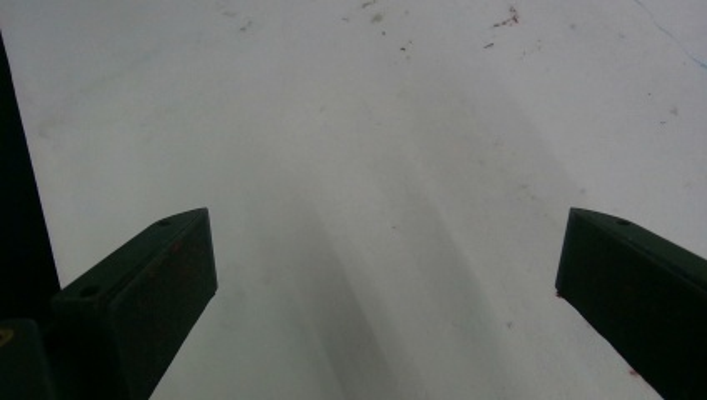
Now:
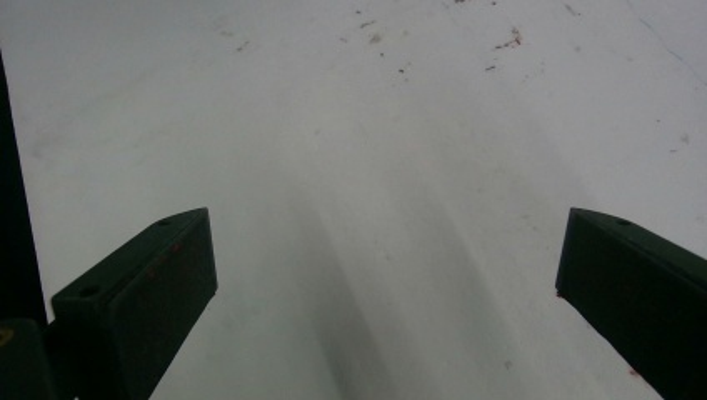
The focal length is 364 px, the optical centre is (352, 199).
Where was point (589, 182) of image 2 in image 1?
[584, 153]
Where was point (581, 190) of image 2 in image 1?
[576, 161]
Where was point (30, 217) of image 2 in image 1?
[40, 196]
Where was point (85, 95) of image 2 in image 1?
[90, 76]
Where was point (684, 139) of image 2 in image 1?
[673, 111]
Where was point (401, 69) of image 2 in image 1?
[402, 47]
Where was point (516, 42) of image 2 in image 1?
[513, 20]
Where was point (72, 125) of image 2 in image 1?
[78, 106]
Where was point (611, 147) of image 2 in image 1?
[604, 120]
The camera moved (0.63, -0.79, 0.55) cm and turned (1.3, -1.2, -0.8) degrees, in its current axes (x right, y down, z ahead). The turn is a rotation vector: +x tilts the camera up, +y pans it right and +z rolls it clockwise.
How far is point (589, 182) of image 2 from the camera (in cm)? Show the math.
Same point in image 1: (584, 153)
Lens distortion: small
With the camera's turn undone = (584, 153) rotated by (-1.3, 1.2, 0.8) degrees = (595, 164)
Disparity in y = 164 - 182 = -18 px
Pixels from centre = 164 - 199 = -35 px
Depth = (focal length * move down - pixels from centre * move ahead) / disparity = (364 * (-0.79) - (-35) * 0.55) / (-18) = (-287.56 - (-19.25)) / (-18) = -268.31 / (-18) = 14.9 cm
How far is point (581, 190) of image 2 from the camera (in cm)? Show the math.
Same point in image 1: (576, 161)
Lens distortion: small
With the camera's turn undone = (576, 161) rotated by (-1.3, 1.2, 0.8) degrees = (587, 172)
Disparity in y = 172 - 190 = -18 px
Pixels from centre = 172 - 199 = -27 px
Depth = (focal length * move down - pixels from centre * move ahead) / disparity = (364 * (-0.79) - (-27) * 0.55) / (-18) = (-287.56 - (-14.85)) / (-18) = -272.71 / (-18) = 15.2 cm
